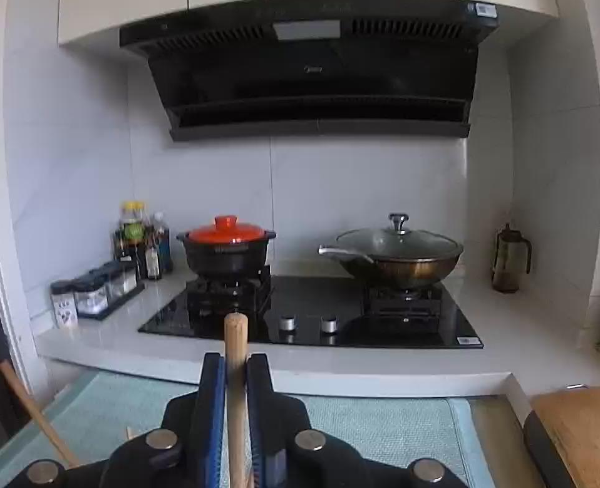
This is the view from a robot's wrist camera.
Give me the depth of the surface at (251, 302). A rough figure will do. I'd say 92 cm.
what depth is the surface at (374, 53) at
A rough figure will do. Estimated at 89 cm.
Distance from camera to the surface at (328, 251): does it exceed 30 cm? yes
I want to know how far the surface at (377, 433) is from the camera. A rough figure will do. The surface at (377, 433) sits about 57 cm away.
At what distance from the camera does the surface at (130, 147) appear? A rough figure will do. 119 cm.
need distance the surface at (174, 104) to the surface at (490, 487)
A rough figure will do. Looks like 114 cm.
